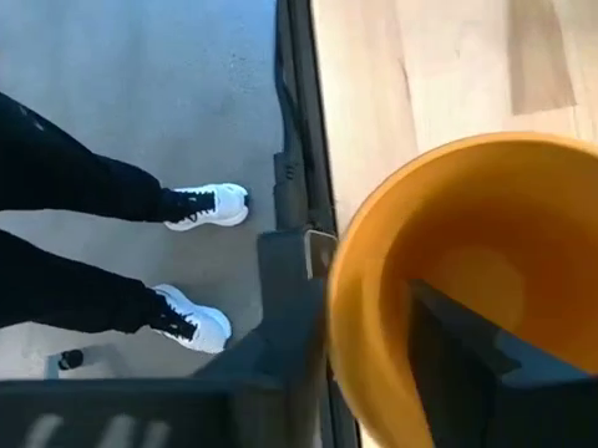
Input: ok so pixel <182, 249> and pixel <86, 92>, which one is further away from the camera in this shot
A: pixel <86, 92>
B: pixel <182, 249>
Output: A
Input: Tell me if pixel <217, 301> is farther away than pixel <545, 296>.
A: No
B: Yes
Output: B
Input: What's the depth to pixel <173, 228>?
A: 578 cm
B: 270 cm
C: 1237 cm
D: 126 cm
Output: D
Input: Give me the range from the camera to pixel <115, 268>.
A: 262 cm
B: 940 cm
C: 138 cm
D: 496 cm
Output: C
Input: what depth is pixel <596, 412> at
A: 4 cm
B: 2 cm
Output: A
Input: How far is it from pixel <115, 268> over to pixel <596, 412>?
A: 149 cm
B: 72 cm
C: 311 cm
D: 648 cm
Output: A
